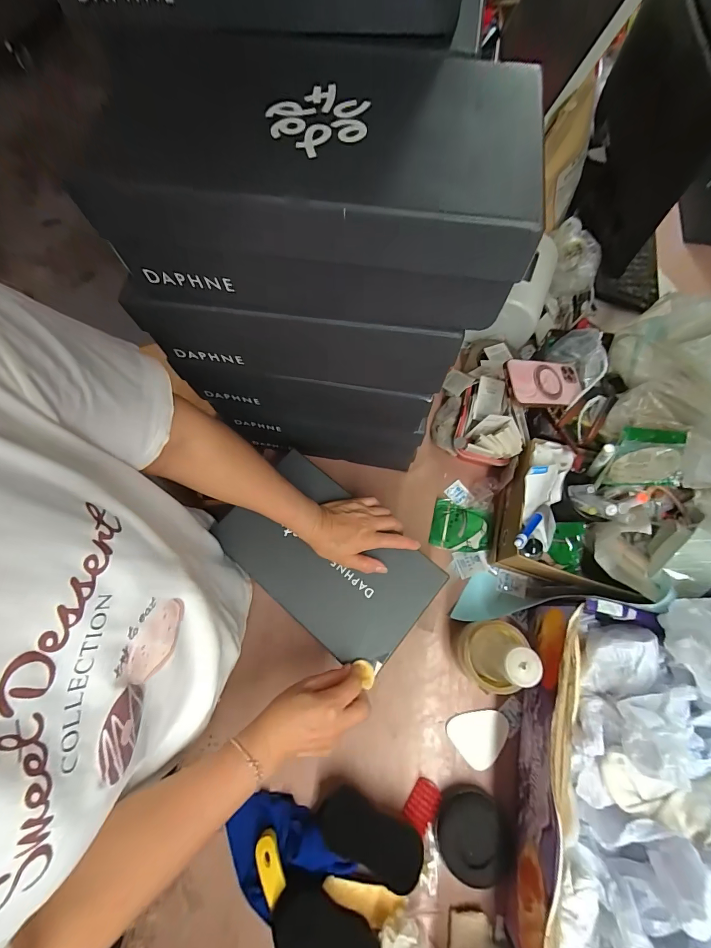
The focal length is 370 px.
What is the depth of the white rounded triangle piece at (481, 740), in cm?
52.3
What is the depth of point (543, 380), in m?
0.566
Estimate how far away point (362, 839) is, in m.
0.439
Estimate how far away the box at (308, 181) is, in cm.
28.7
